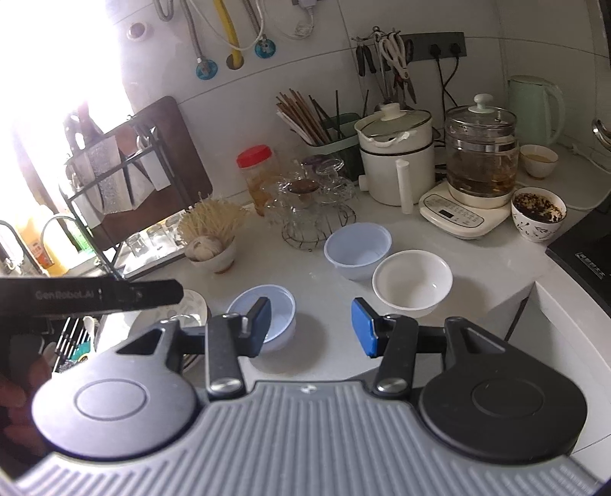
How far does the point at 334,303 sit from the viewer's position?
1.505 ft

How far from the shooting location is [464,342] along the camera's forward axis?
0.225 ft

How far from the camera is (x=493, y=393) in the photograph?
0.148ft

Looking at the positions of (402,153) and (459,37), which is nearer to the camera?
(402,153)

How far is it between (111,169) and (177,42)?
1.172 ft

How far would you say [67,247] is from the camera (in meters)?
0.799

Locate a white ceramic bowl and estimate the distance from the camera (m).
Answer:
[412, 283], 0.437 m

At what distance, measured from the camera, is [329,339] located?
404 mm

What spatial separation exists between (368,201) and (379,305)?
0.312 m

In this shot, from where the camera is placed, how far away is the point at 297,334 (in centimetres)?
42.7

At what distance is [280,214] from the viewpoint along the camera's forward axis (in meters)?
0.572

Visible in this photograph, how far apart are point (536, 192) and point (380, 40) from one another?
491mm

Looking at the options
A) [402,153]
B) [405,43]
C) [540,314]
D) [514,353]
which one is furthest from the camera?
[405,43]

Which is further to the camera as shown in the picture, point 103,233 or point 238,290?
point 103,233

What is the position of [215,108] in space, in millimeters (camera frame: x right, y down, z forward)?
(-248, -331, 662)

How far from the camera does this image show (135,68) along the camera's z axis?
541mm

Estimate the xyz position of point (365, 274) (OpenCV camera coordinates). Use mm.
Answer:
(93, 68, 466)

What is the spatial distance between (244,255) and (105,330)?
41.5 centimetres
